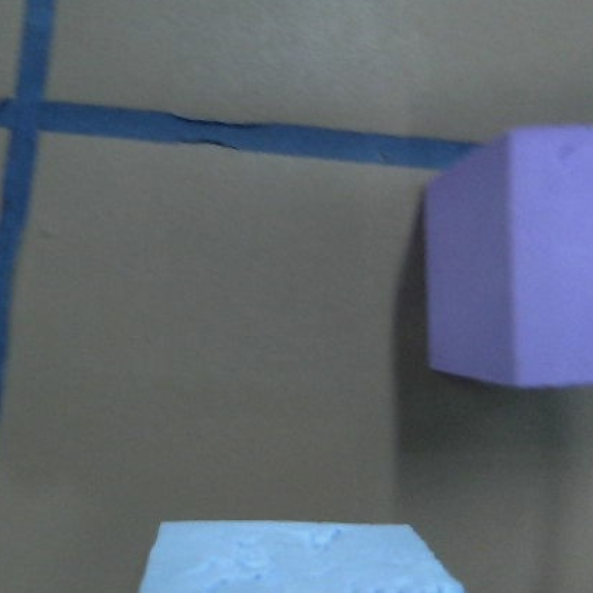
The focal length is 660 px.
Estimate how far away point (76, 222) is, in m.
0.209
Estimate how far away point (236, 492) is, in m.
0.208
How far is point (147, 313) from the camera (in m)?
0.209
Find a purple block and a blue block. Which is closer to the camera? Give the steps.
Purple block: at (555, 256), depth: about 15.0 cm
Blue block: at (312, 592), depth: about 10.4 cm
Depths: 10.4 < 15.0
Answer: blue block
